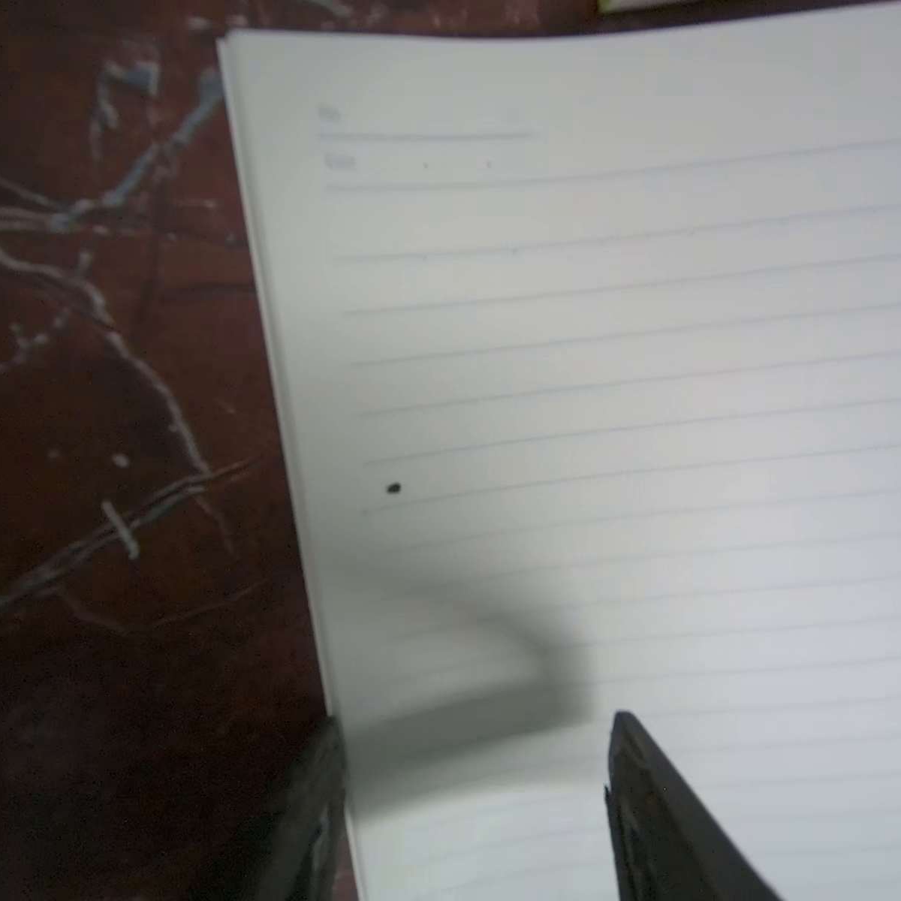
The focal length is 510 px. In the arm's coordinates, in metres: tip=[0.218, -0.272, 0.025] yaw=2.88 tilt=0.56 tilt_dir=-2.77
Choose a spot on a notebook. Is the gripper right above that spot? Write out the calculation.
Notebook: pixel (664, 286)
Spot straight below the gripper: (461, 715)
Error right in the image ~ 0.034 m
Error up in the image ~ 0.077 m
Image right, in the arm's axes = (cos(yaw), sin(yaw)) = (cos(2.88), sin(2.88)) = (-0.966, 0.259)
Image up, in the arm's axes = (-sin(yaw), cos(yaw)) = (-0.259, -0.966)
Move = error right * image right + error up * image up = 0.034 * (-0.966, 0.259) + 0.077 * (-0.259, -0.966) = (-0.053, -0.066) m
Goal = tip + move = (0.218, -0.272) + (-0.053, -0.066) = (0.165, -0.338) m
Length of the move = sqrt((-0.053)**2 + (-0.066)**2) = 0.085 m
Lined up (within 0.02 m)? 0.085 >= 0.02, so no
